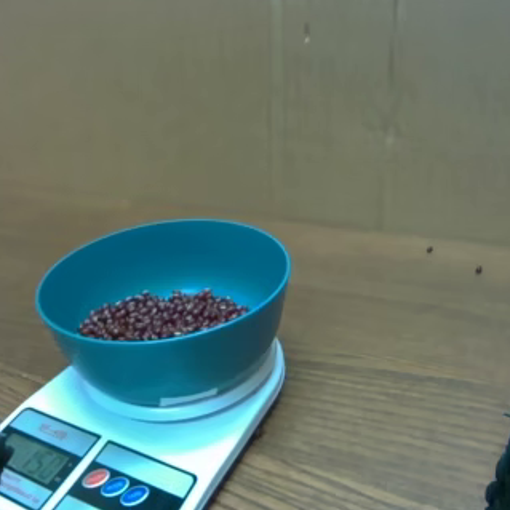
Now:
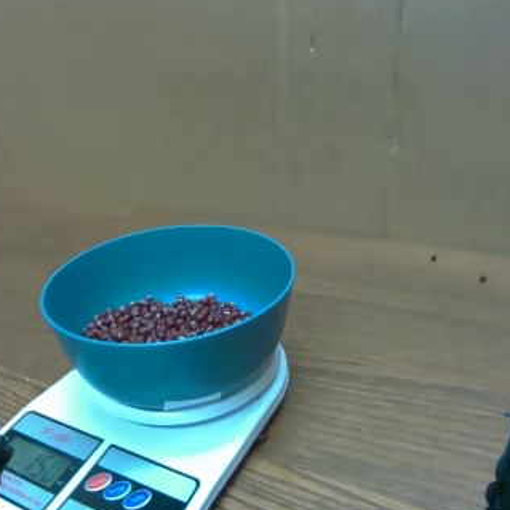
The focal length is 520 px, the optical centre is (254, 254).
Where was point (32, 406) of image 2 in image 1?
[29, 403]
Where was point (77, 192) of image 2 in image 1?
[72, 185]
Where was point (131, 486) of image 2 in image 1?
[129, 482]
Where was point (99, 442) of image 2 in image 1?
[97, 438]
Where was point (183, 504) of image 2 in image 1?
[180, 500]
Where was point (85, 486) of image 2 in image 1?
[83, 483]
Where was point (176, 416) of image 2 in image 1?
[172, 412]
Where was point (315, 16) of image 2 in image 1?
[310, 6]
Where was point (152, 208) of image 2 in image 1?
[148, 201]
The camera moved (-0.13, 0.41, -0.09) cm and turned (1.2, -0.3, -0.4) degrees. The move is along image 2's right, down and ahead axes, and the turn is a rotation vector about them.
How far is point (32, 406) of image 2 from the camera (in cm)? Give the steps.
In image 1: (29, 403)
Lens distortion: small
With the camera's turn undone = (29, 403) rotated by (-1.2, 0.3, 0.4) degrees = (30, 413)
Disparity in y = 413 - 406 = 7 px, too small to triangulate
Depth ≈ 35.9 cm
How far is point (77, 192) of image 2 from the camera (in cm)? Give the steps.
In image 1: (72, 185)
Lens distortion: small
With the camera's turn undone = (72, 185) rotated by (-1.2, 0.3, 0.4) degrees = (76, 195)
Disparity in y = 195 - 192 = 3 px, too small to triangulate
Depth ≈ 84.8 cm
